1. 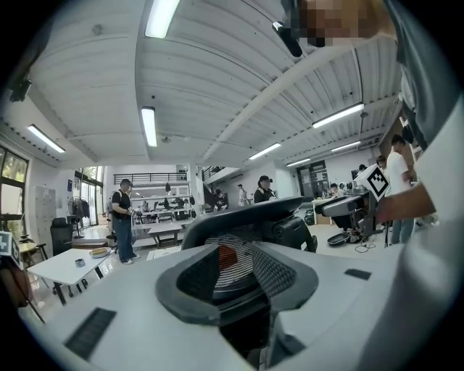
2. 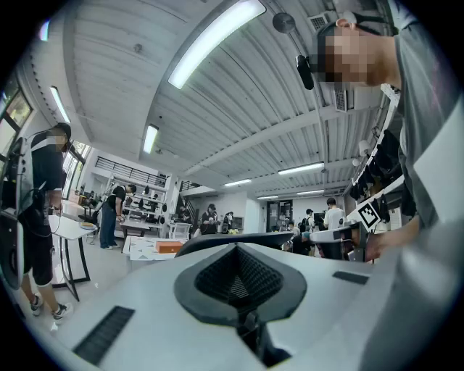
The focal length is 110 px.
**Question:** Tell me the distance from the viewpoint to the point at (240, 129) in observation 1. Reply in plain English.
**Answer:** The point at (240, 129) in observation 1 is at a depth of 8.6 feet.

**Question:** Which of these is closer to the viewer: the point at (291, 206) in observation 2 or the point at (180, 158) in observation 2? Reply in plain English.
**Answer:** Looking at the point at (291, 206) in observation 2 and the point at (180, 158) in observation 2, what sits nearer the lens is the point at (180, 158) in observation 2.

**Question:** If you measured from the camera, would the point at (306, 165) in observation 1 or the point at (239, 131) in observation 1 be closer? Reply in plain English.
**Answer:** In the depth comparison of the point at (306, 165) in observation 1 and the point at (239, 131) in observation 1, the closer one is the point at (239, 131) in observation 1.

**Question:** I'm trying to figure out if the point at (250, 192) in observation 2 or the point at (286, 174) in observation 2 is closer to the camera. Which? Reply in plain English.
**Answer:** Of the point at (250, 192) in observation 2 and the point at (286, 174) in observation 2, the camera is closer to the point at (286, 174) in observation 2.

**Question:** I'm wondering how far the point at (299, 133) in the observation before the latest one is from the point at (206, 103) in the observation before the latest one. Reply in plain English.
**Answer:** A straight line from the point at (206, 103) in the observation before the latest one to the point at (299, 133) in the observation before the latest one would be 9.3 feet long.

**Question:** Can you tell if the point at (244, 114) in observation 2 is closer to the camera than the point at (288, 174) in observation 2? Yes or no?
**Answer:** yes

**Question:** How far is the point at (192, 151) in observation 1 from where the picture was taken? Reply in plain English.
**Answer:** The image puts the point at (192, 151) in observation 1 at a depth of 11.4 feet.

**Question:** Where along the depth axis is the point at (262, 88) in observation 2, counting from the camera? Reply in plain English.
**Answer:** The point at (262, 88) in observation 2 sits 3.9 feet from the camera.

